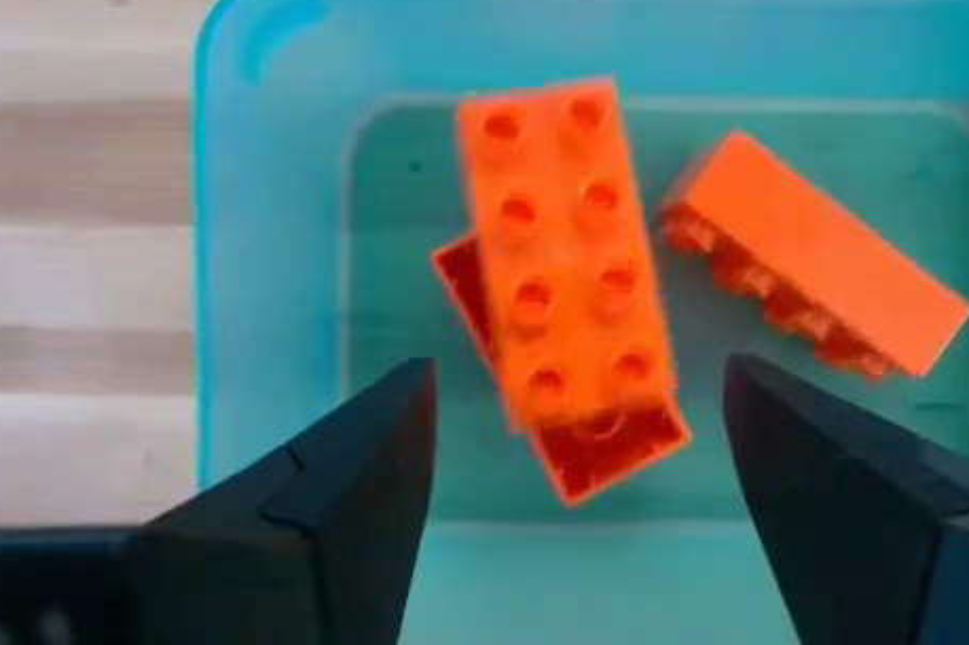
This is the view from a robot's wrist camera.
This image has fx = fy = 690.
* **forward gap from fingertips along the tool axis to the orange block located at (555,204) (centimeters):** 2.1
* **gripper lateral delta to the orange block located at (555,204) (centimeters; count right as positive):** -0.5
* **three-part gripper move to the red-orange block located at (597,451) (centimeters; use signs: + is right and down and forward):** (0.4, 2.4, 1.5)
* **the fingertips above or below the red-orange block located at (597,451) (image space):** above
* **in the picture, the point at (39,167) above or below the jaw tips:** above
